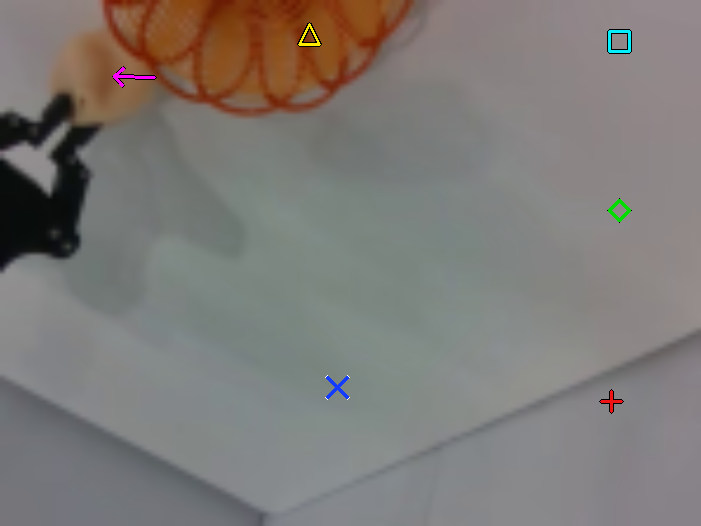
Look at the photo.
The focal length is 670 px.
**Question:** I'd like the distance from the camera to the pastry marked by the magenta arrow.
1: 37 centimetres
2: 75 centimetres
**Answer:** 1: 37 centimetres

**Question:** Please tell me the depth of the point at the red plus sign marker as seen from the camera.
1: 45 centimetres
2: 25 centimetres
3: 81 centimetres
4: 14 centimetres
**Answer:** 1: 45 centimetres

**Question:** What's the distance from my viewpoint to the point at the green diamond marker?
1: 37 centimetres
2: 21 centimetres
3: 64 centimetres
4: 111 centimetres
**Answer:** 1: 37 centimetres

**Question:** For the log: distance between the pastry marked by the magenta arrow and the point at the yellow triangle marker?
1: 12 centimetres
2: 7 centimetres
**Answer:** 1: 12 centimetres

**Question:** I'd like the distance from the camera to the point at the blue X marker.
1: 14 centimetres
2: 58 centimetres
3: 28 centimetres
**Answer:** 2: 58 centimetres

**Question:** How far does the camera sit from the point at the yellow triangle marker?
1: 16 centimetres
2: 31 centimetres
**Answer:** 2: 31 centimetres

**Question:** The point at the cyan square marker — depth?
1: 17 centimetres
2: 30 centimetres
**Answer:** 2: 30 centimetres

